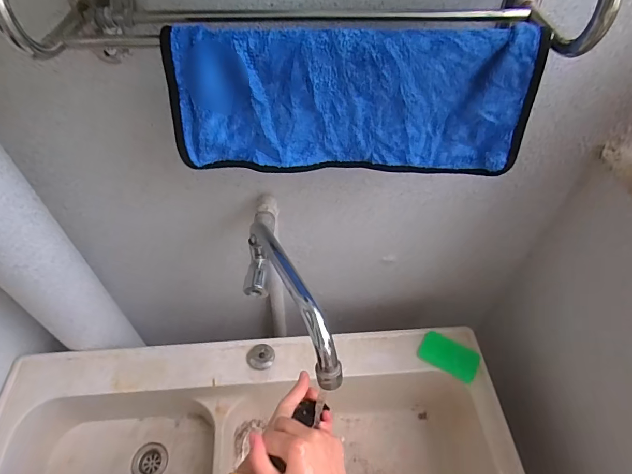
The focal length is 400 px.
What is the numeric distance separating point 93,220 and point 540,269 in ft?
2.549

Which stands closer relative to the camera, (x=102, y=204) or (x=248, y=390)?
(x=102, y=204)

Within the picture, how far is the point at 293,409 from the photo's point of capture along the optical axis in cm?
47.9

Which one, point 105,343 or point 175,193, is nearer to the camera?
point 175,193

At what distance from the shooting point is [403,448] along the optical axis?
2.696 ft

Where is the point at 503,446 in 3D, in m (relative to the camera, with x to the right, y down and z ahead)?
(0.303, 0.338, 0.643)

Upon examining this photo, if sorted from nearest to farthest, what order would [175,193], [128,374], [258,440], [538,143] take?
1. [258,440]
2. [538,143]
3. [175,193]
4. [128,374]

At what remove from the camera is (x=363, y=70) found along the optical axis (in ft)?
1.218

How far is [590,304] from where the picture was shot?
590 mm

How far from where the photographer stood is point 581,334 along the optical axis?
61.0cm

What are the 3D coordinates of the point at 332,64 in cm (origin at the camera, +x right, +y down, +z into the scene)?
(1.5, -16.0, 36.8)

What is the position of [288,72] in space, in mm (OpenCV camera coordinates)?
(-26, -154, 373)

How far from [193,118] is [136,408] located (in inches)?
26.81

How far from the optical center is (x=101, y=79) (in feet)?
1.590

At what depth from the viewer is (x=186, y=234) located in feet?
2.293

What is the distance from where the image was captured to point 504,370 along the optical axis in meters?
0.804

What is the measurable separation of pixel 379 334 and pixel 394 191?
298 mm

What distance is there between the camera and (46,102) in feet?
1.635

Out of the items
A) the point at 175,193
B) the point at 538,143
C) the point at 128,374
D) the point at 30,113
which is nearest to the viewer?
the point at 30,113

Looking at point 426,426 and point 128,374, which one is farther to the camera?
point 426,426

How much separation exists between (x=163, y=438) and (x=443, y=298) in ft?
2.063

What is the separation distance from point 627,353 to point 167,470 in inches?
29.69

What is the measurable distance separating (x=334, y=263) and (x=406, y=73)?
1.492ft
